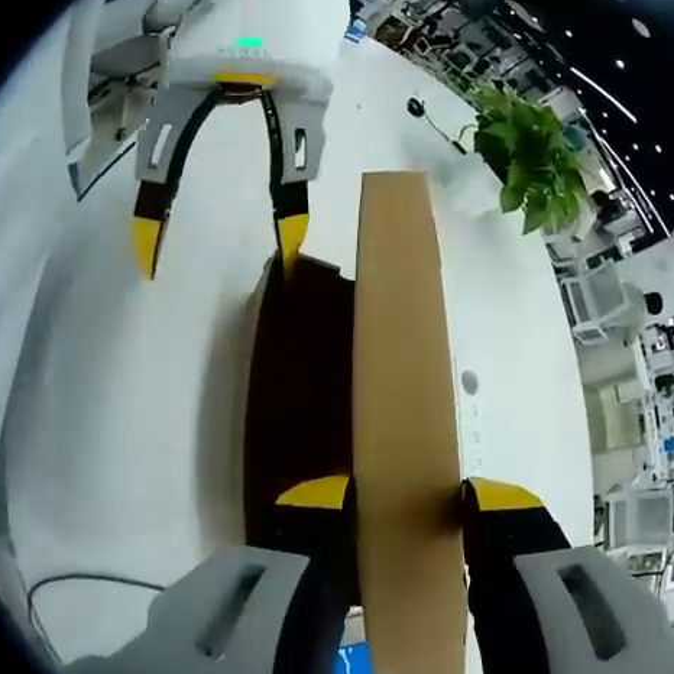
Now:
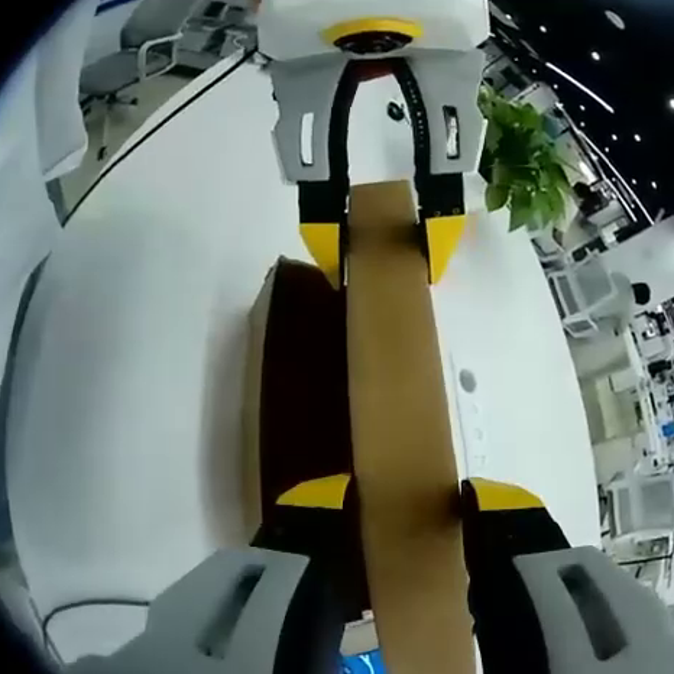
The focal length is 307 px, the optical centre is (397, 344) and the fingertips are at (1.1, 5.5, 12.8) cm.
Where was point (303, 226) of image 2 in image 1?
[285, 219]
